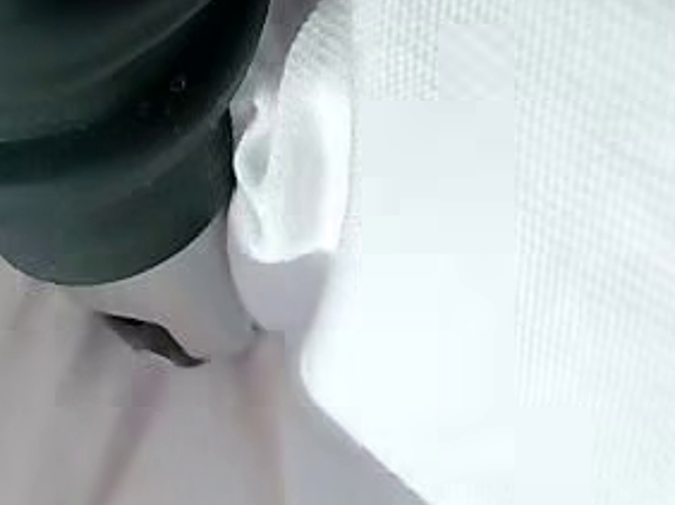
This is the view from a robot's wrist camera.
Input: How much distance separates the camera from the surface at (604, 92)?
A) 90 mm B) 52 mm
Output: B
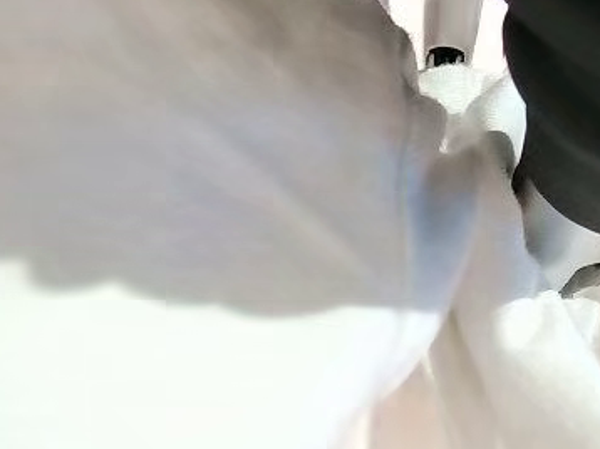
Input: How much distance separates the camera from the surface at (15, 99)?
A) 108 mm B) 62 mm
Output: A
